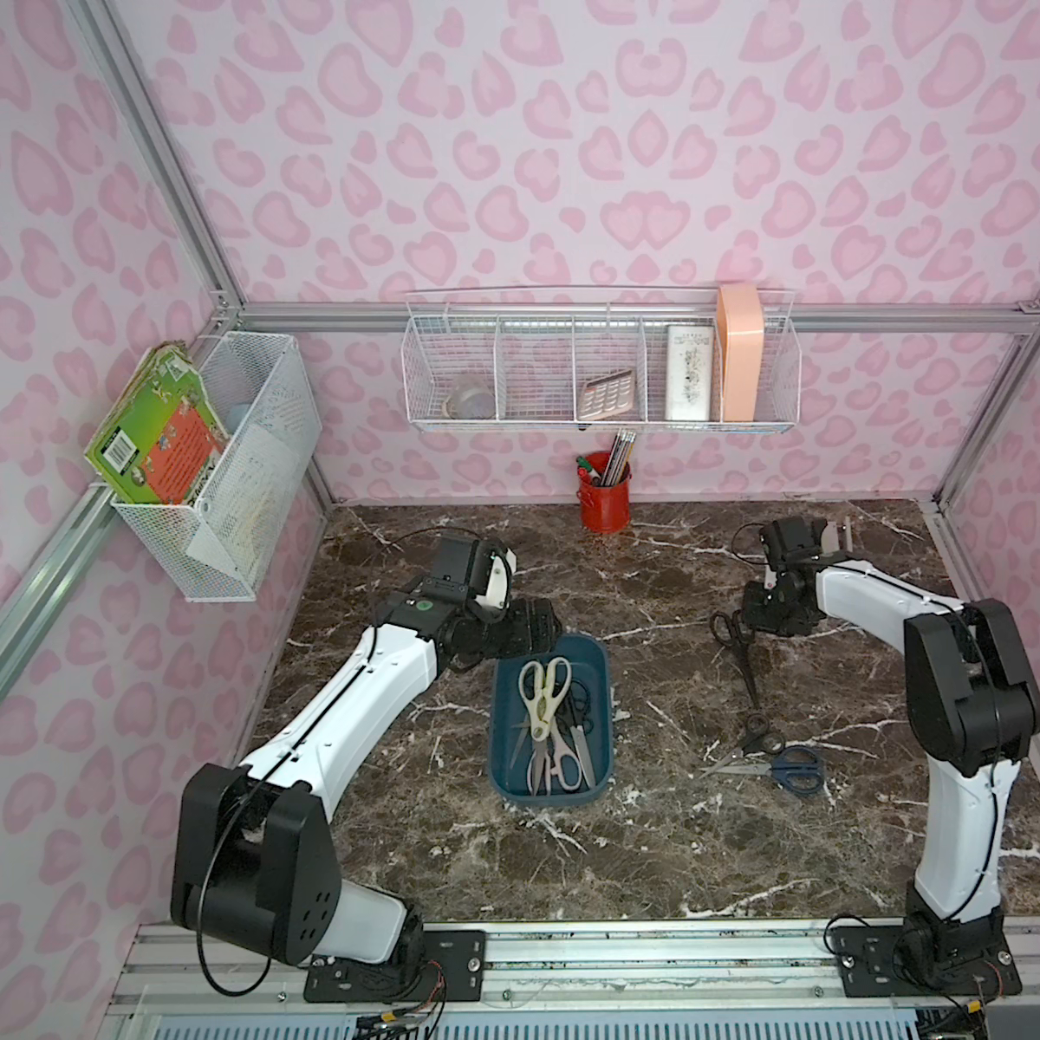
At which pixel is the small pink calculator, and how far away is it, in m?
(606, 396), 0.961 m
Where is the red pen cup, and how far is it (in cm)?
(602, 510), 117.4 cm
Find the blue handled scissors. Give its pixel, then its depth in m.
(759, 752), 0.916 m
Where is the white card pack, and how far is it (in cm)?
(689, 349), 93.4 cm
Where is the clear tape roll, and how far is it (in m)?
(466, 404), 0.945 m
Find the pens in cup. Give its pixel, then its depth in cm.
(620, 454), 113.9 cm
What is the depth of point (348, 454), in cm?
119.9
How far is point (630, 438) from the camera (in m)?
1.12
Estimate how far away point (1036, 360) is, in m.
1.01
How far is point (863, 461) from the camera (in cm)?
122.2
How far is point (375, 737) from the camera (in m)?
0.53
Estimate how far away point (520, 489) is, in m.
1.26
